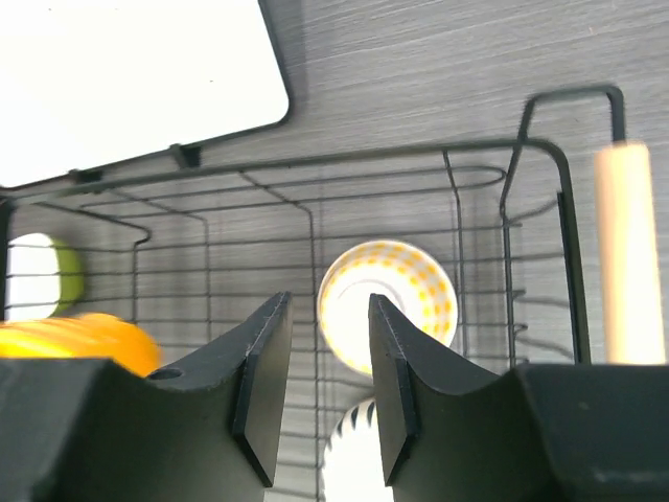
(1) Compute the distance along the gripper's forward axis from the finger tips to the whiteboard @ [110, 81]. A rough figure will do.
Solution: Approximately 30 cm.
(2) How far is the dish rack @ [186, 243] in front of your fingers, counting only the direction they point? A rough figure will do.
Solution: Approximately 21 cm.
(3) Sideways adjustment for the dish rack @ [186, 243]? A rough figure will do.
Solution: 16 cm to the left.
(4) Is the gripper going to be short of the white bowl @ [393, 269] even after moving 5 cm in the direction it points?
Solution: Yes.
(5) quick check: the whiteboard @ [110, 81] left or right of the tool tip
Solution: Left.
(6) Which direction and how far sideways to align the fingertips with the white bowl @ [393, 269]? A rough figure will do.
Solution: 5 cm to the right.
